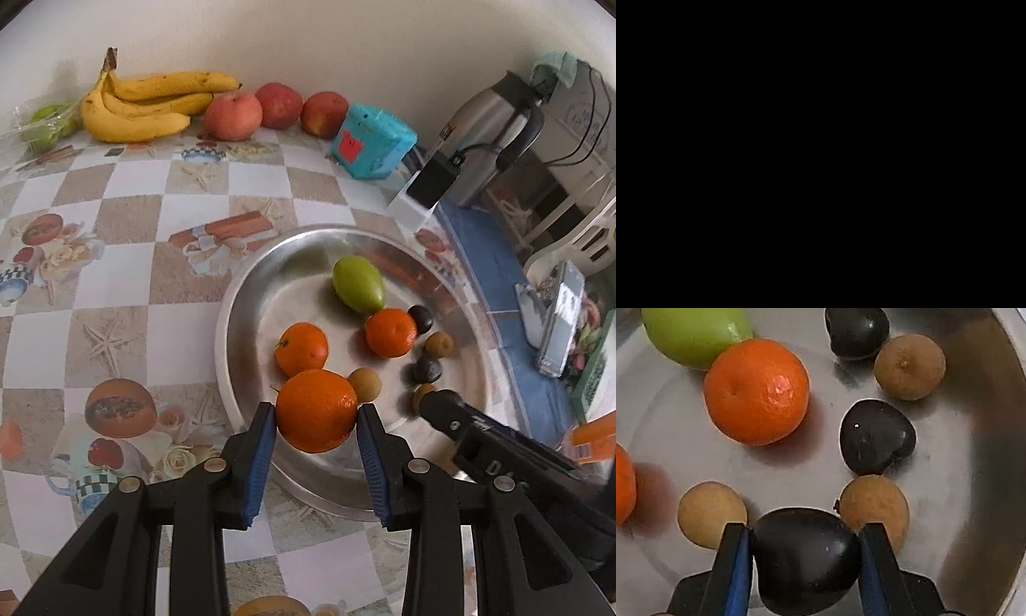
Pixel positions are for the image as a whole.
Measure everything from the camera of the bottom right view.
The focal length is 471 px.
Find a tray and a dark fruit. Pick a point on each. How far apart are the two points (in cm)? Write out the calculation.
Tray: at (1015, 380), depth ≈ 14.9 cm
Dark fruit: at (806, 561), depth ≈ 10.8 cm
Gap across the image ≈ 8.6 cm
Depth gap = 14.9 − 10.8 = 4.1 cm
Distance = √(gap across the image² + depth gap²) = √(8.6² + 4.1²) = 9.5 cm
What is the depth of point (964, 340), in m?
0.170
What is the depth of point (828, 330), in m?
0.189
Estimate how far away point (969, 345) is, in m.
0.169
